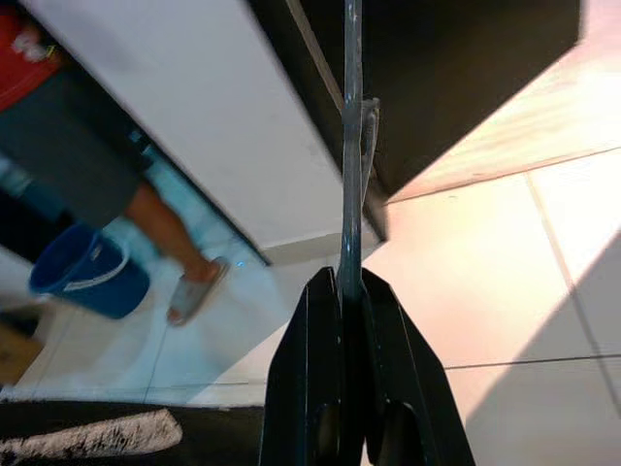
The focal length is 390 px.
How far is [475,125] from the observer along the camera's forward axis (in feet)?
3.595

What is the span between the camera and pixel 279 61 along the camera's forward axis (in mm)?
701

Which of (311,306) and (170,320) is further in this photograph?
(170,320)

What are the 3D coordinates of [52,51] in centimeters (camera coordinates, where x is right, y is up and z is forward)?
(-49.3, 33.7, 74.2)

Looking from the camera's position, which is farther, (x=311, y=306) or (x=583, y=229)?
(x=583, y=229)

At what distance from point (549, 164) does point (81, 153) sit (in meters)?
1.088

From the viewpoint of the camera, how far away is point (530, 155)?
988mm

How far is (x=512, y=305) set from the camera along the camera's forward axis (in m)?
0.815

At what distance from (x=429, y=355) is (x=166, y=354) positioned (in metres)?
1.241

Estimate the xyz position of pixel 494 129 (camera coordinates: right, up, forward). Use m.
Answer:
(0.513, 0.278, 1.092)

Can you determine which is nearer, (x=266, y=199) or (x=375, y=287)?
(x=375, y=287)

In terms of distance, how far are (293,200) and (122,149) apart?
1.374 ft

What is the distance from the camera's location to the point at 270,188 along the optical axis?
3.000ft

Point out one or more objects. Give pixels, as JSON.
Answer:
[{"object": "hanger", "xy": [351, 155]}]

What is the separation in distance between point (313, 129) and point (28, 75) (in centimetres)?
55.5

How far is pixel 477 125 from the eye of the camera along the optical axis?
3.614ft

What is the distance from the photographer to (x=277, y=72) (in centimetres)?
69.1

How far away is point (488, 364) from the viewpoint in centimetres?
77.6
